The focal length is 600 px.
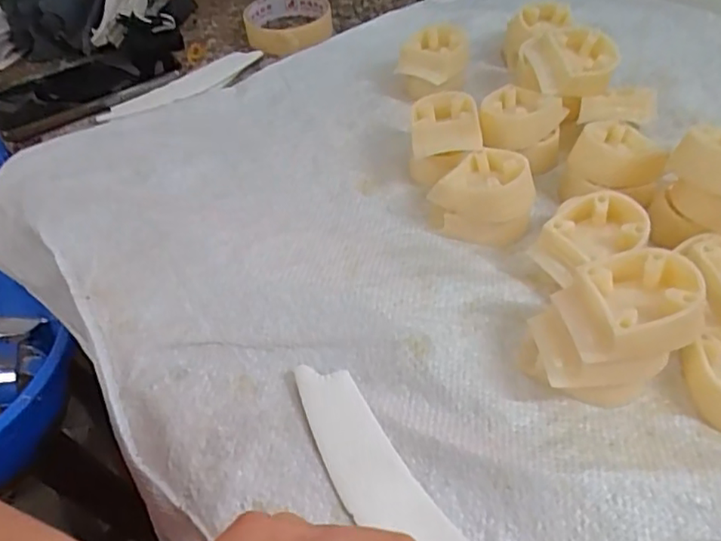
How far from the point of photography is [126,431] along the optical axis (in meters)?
0.322

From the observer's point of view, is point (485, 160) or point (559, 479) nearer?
point (559, 479)

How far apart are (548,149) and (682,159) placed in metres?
0.093

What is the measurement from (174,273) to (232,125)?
0.170 m

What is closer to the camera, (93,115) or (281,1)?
(93,115)

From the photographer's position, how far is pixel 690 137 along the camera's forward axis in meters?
0.349

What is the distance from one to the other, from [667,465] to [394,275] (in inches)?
6.69

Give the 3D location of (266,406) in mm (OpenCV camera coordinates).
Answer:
(-49, 71, 312)

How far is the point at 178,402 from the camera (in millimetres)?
318

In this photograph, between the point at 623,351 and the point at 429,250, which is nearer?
the point at 623,351

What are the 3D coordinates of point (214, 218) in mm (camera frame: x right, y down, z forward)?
(-98, -35, 398)

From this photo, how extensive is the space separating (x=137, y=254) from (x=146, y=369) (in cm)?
8.2

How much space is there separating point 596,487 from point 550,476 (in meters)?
0.020

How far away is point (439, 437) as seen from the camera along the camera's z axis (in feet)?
0.957

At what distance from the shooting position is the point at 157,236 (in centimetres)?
38.6

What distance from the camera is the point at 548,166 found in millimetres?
439

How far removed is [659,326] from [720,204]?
12.8 cm

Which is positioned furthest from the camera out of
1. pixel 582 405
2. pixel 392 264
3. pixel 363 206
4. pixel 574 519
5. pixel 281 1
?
pixel 281 1

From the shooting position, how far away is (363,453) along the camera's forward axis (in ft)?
0.948

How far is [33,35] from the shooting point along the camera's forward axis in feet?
1.832

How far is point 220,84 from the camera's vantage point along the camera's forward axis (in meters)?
0.530

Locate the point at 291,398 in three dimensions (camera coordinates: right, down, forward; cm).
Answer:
(-3.7, 6.8, 31.6)

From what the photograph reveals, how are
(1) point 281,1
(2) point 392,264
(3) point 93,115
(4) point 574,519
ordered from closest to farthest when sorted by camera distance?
(4) point 574,519 → (2) point 392,264 → (3) point 93,115 → (1) point 281,1
